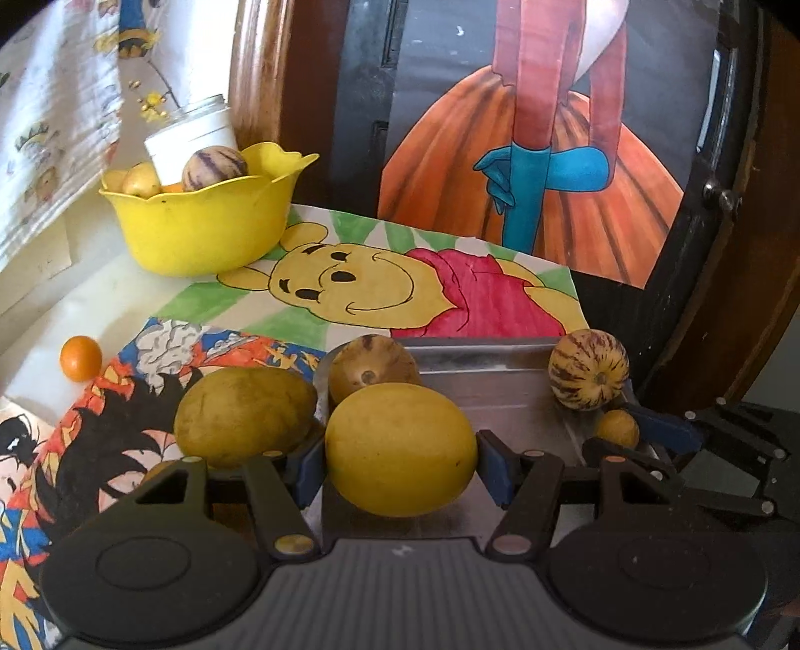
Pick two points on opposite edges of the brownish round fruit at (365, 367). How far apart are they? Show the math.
Real size: about 4.6 cm
Edges: (327, 379), (410, 354)
Size in pixels = sqrt((410 - 327)^2 + (379 - 354)^2) = 87 px
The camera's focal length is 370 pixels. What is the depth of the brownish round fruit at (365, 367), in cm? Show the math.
Depth = focal length * real size / size in pixels = 370 * 4.6 / 87 = 19.6 cm
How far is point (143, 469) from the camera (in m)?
0.154
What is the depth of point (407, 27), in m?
0.441
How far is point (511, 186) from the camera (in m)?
0.603
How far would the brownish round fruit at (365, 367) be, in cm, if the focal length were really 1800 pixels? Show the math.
Depth = focal length * real size / size in pixels = 1800 * 4.6 / 87 = 95.2 cm
